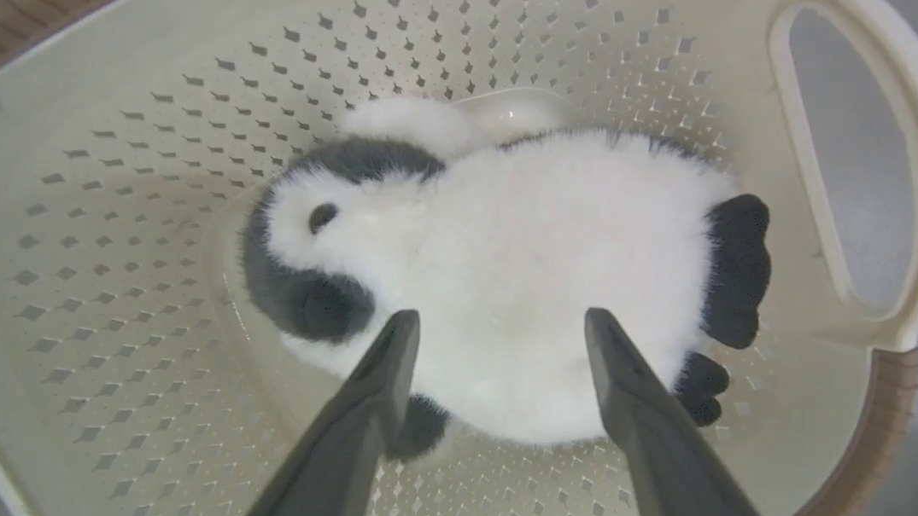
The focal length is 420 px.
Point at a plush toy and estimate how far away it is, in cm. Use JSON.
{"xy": [515, 264], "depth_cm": 14.4}
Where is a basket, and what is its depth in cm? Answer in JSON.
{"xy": [123, 257], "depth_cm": 18.7}
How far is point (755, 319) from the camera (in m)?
0.15
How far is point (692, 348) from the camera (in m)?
0.15
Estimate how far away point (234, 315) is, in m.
0.25
